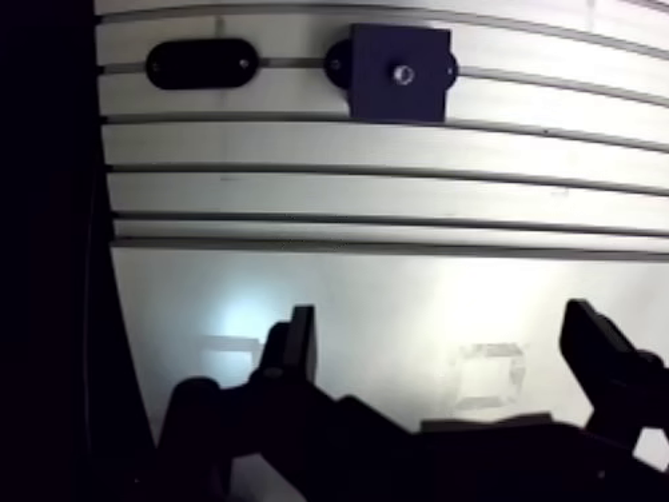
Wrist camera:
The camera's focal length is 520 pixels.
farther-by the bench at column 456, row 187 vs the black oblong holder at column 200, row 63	7 centimeters
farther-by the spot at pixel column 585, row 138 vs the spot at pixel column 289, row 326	32 centimeters
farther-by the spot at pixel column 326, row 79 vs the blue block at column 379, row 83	7 centimeters
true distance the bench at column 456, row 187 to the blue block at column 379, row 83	15 centimeters
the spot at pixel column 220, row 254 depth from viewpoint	50 centimeters
